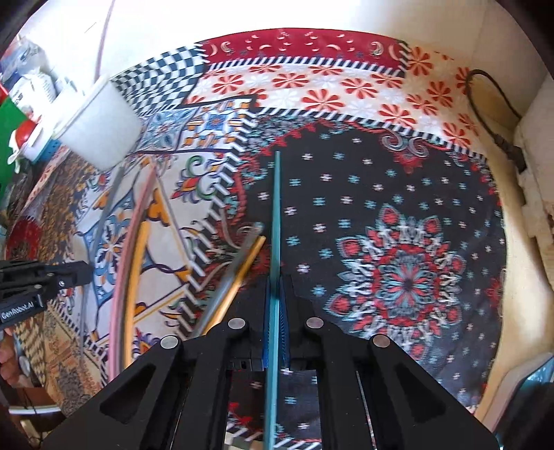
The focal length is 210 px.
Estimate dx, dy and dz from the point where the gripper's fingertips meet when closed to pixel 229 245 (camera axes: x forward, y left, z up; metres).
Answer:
(0.012, 0.029, 0.025)

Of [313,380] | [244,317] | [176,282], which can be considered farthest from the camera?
[176,282]

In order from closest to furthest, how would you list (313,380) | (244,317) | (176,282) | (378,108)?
(244,317) < (313,380) < (176,282) < (378,108)

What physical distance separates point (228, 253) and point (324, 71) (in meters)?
0.218

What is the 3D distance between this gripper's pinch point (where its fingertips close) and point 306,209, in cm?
5.6

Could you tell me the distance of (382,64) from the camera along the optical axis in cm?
16.6

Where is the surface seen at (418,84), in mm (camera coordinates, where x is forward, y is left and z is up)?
(163, -174, 169)

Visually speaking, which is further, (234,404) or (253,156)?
(253,156)

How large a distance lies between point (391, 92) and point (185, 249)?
0.249 metres

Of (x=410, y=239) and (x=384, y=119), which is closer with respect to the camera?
(x=410, y=239)

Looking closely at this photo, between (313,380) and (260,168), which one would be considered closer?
(313,380)

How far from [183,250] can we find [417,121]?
0.236 meters

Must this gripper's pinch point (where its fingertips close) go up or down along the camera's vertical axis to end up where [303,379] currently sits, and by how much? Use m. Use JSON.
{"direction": "down", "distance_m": 0.056}

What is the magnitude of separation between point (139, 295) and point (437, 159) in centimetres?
27.2

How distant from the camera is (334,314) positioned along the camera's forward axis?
0.117 m

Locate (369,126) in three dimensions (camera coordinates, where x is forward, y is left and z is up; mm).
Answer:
(154, -84, 87)

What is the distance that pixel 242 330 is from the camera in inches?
2.71

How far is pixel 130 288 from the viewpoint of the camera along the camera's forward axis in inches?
5.63

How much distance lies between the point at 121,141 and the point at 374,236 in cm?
25.9

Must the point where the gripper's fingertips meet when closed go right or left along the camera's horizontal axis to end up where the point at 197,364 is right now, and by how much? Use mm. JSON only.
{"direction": "left", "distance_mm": 23}

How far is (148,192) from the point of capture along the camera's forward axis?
17.0 cm

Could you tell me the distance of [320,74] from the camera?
186 mm

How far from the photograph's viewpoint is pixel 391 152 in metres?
0.144

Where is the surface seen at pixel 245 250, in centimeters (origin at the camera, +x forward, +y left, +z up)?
(13.8, 1.6, -1.4)

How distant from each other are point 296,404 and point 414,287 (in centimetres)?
10.7

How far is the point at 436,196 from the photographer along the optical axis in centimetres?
12.7

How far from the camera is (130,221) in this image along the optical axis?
164mm
